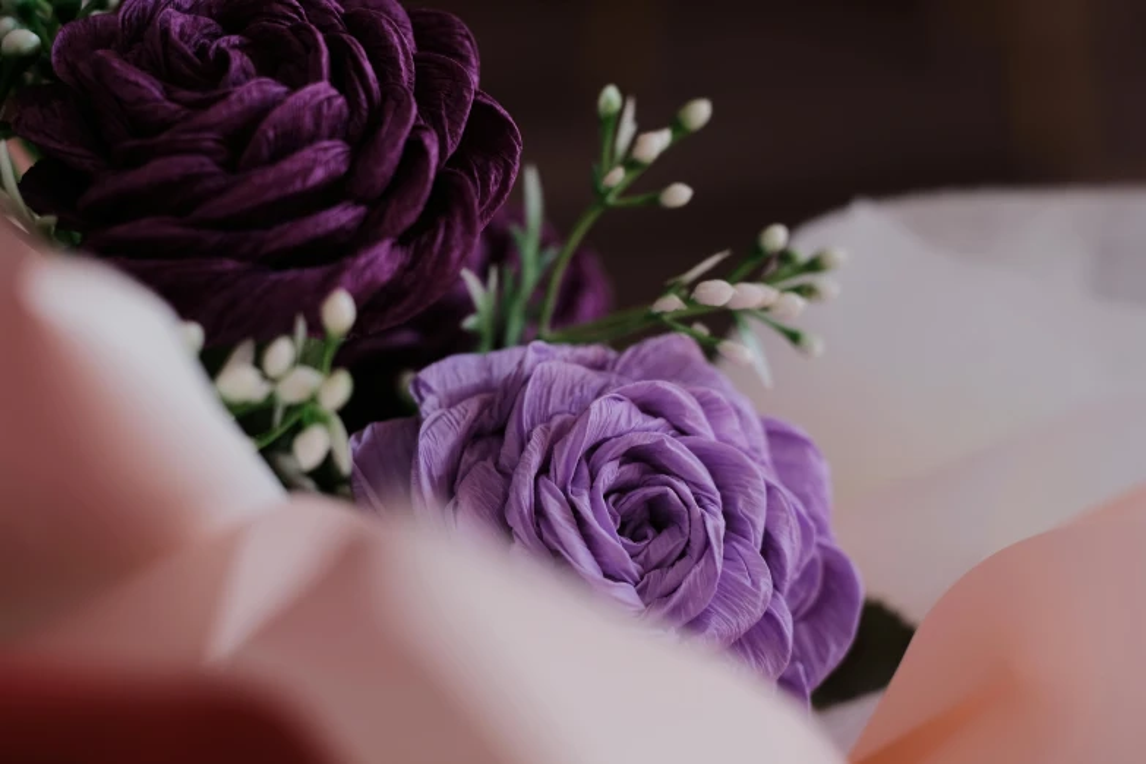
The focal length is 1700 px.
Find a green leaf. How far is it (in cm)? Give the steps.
Location: (868, 657)
Endpoints: (823, 709), (899, 615)
Span in the image = √((899 − 823)² + (709 − 615)²) = 121 px
Physical span ≈ 2.0 cm
Distance = focal length × physical span / span in the image = 1700 × 2.0 / 121 = 28.1 cm
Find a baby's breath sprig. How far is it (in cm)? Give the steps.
Location: (733, 296)
Endpoints: (552, 340), (845, 261)
Span in the image = √((845 − 552)² + (340 − 261)²) = 303 px
Physical span ≈ 4.7 cm
Distance = focal length × physical span / span in the image = 1700 × 4.7 / 303 = 26.4 cm
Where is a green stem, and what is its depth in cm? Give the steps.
Location: (565, 262)
Endpoints: (540, 334), (599, 199)
Span in the image = √((599 − 540)² + (334 − 199)²) = 147 px
Physical span ≈ 2.3 cm
Distance = focal length × physical span / span in the image = 1700 × 2.3 / 147 = 26.6 cm
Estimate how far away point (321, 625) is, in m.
0.168
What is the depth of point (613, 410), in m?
0.226
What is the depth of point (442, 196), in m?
0.218
